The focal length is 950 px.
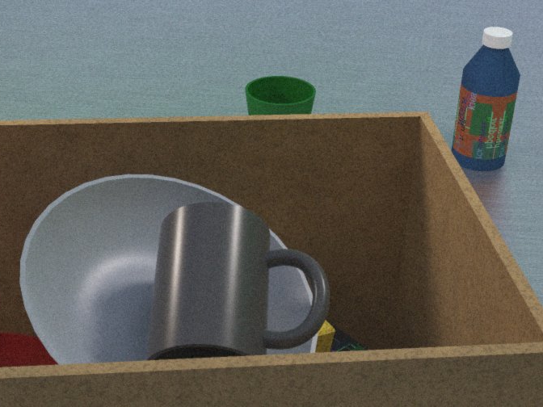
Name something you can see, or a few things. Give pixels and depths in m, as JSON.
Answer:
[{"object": "bottle", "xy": [486, 103], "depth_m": 1.015}, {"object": "mug", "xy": [223, 286], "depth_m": 0.521}]

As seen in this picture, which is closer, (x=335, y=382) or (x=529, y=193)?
(x=335, y=382)

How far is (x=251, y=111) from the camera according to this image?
1025 mm

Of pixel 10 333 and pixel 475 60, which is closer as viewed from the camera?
pixel 10 333

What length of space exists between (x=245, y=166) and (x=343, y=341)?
0.14 metres

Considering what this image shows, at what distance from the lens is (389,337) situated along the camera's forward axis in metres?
0.76

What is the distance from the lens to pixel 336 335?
2.252ft

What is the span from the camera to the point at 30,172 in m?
0.65

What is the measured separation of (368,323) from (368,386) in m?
0.31

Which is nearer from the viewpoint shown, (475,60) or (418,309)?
(418,309)

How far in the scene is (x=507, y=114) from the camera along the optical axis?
1026 millimetres

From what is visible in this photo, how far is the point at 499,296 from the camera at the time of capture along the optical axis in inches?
20.29

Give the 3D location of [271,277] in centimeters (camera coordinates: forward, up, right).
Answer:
(61.8, -4.8, 0.0)

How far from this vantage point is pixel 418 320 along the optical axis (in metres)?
0.68

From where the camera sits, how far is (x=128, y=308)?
22.88 inches

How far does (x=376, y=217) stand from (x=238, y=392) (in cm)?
28.9

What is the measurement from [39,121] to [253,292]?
0.21 m

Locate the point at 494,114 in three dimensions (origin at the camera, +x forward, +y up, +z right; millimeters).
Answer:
(1020, 95, 239)
